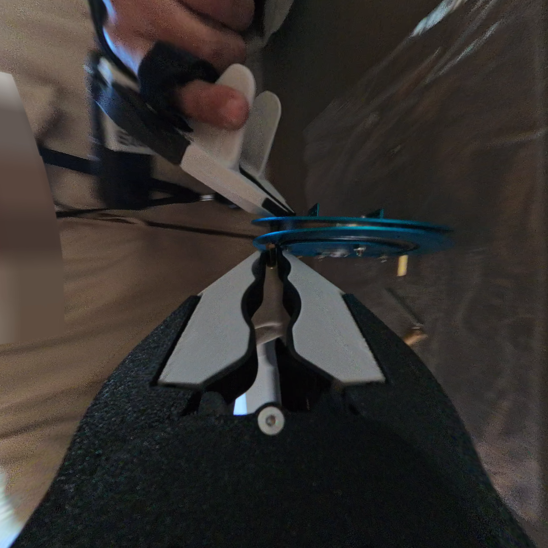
**Under 7.8 centimetres from the camera, the point at column 539, row 224?**
no

**I'm checking: the point at column 370, row 117 further than 8.9 centimetres from the camera?**
yes

**how far away is the point at column 362, row 307 from the point at column 523, row 20
Measure in centimeters. A rough figure will do. Say it as you would aloud.**
seventeen centimetres

**Range to the point at column 523, row 20? Measure in centimeters. A rough figure will do. Say it as you would aloud.**
twelve centimetres

**between the point at column 67, row 394 and the point at column 362, row 307 which is further from camera**
the point at column 67, row 394

**Depth reading at the point at column 518, row 56? Measure in centimeters. A rough figure will do. Say it as you would aloud.**
twelve centimetres

